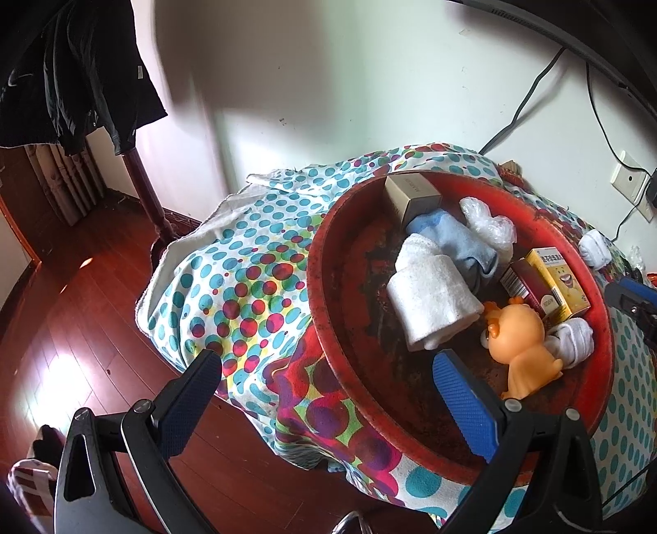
From the lens, the spot at pixel (513, 245) is about twenty-five centimetres away.
From the lens, the spot at pixel (250, 101) is about fifty centimetres away.
From the lens, the spot at pixel (524, 178) is about thirty-five centimetres away.
From the lens, the spot at pixel (202, 107) is about fifty-seven centimetres away.
From the lens, the spot at pixel (322, 312) is about fifteen centimetres away.
